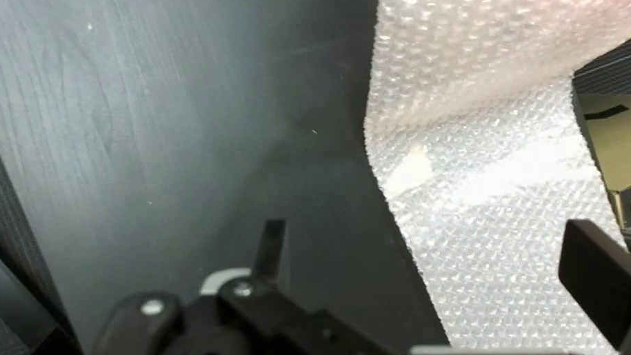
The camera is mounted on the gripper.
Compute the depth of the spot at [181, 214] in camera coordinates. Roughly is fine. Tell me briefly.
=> I'd say 413 mm.
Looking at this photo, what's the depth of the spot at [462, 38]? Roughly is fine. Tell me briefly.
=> The camera is 300 mm from the spot at [462, 38].
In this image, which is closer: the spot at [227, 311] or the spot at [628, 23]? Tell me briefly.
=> The spot at [227, 311] is nearer.
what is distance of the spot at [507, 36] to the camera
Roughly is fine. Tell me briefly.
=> Roughly 298 mm from the viewpoint.
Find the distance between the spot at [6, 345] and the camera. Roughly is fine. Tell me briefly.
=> The depth is 1073 mm.
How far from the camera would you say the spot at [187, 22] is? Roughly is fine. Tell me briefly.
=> 414 mm or so.
